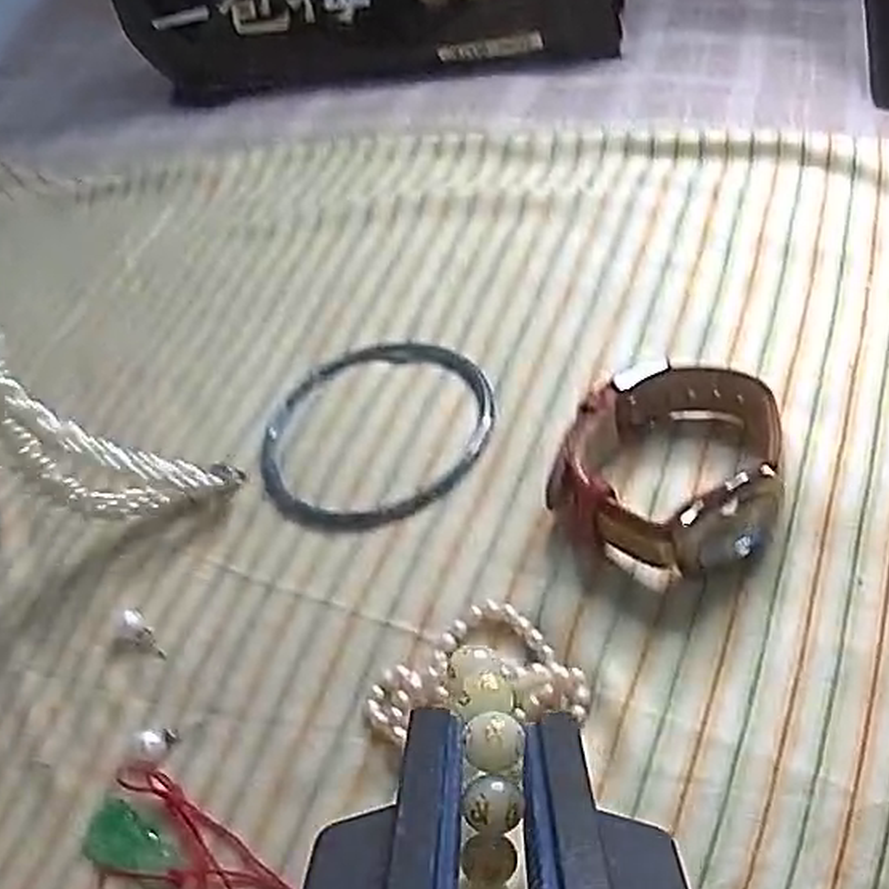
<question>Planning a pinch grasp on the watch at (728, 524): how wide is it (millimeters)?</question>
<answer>approximately 57 mm</answer>
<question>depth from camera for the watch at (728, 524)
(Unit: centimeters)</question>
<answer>approximately 22.9 cm</answer>
